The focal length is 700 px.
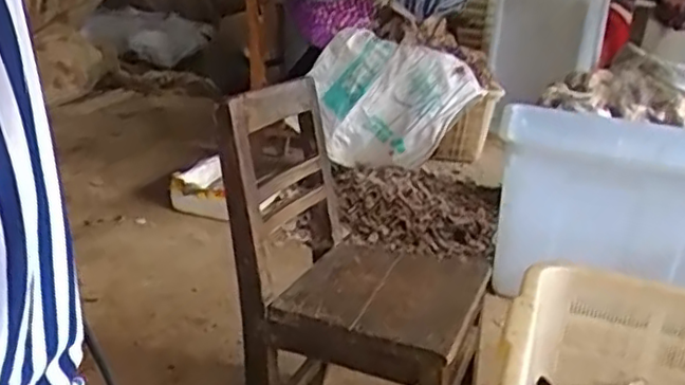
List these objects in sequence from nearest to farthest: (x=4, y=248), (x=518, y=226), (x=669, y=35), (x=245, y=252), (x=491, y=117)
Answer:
1. (x=4, y=248)
2. (x=245, y=252)
3. (x=518, y=226)
4. (x=491, y=117)
5. (x=669, y=35)

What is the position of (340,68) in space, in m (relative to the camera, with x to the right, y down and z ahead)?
(-0.004, -0.345, 1.935)

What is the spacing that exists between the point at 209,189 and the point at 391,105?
572mm

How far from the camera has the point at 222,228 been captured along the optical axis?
1.651 m

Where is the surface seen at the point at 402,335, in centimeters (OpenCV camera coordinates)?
(7.0, 16.9, 81.9)

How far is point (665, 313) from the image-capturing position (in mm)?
1025

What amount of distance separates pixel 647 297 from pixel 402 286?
1.244 ft

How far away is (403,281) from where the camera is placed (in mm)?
966

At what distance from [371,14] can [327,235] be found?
1.075 meters

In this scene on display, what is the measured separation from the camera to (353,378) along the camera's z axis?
1178mm

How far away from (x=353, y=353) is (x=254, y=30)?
1.368m

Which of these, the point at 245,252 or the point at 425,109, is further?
the point at 425,109

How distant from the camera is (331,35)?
6.398 feet

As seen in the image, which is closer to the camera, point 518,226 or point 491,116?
point 518,226

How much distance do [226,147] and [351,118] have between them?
1.105 meters

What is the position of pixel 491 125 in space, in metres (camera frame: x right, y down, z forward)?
(0.498, -0.225, 2.333)

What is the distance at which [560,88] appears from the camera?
1.908 meters

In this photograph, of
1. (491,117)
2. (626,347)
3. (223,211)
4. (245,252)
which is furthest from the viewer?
(491,117)

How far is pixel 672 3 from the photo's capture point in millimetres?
2367

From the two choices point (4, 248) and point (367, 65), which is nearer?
point (4, 248)

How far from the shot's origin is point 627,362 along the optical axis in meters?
1.012

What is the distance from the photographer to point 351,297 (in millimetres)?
934

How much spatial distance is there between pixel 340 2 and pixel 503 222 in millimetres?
848
